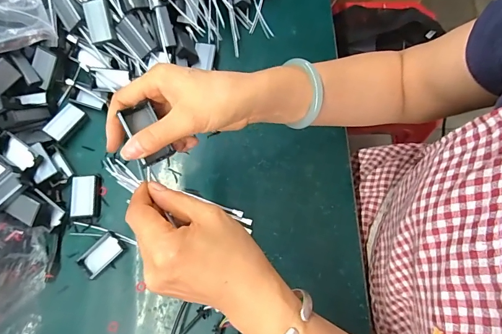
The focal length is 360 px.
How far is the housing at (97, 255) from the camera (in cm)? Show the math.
Endpoints: (86, 270), (119, 240)
Real size ≈ 5.3 cm
Size in the image = sqrt((119 - 86)^2 + (270 - 240)^2) = 45 px
Depth = focal length * real size / size in the image = 360 * 5.3 / 45 = 42.4 cm
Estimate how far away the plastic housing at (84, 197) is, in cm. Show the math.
Endpoints: (84, 175), (84, 218)
Real size ≈ 5.4 cm
Size in the image = 218 - 175 = 43 px
Depth = focal length * real size / size in the image = 360 * 5.4 / 43 = 45.2 cm
